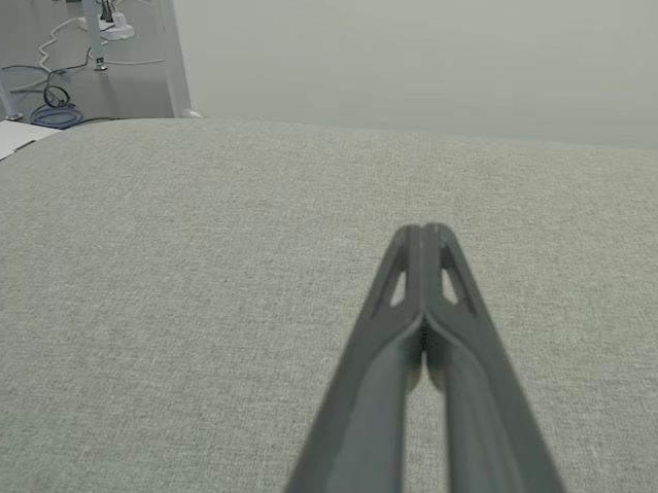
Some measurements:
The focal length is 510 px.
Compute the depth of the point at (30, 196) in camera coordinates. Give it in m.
About 0.390 m.

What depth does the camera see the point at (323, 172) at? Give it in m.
About 0.388 m.

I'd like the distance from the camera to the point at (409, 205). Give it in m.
About 0.348 m.

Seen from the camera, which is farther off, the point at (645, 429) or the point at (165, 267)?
The point at (165, 267).

